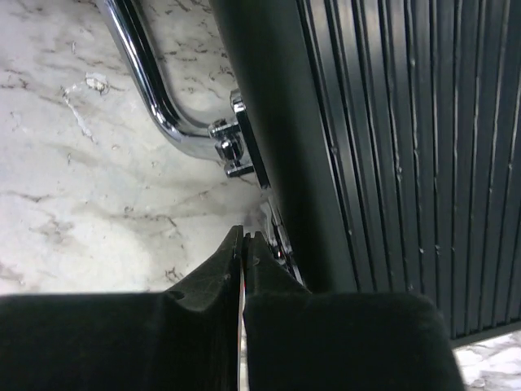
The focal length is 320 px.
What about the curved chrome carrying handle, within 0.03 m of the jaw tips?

No.

